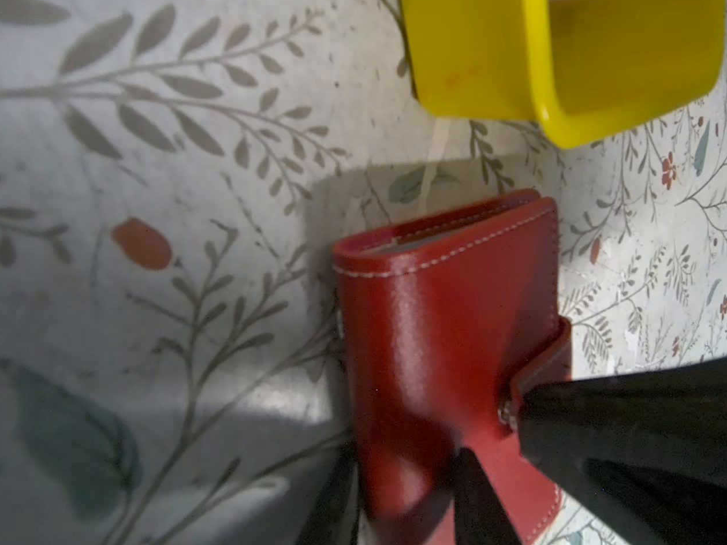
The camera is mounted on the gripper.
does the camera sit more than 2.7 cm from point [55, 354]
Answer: yep
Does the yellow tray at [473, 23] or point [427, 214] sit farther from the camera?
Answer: I think point [427, 214].
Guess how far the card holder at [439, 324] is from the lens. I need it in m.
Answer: That's 0.079 m.
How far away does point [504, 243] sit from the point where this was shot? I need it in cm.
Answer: Close to 8.6 cm.
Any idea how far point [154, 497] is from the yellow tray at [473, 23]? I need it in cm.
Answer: Best guess: 9.9 cm.
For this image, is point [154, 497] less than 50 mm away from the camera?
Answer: nope
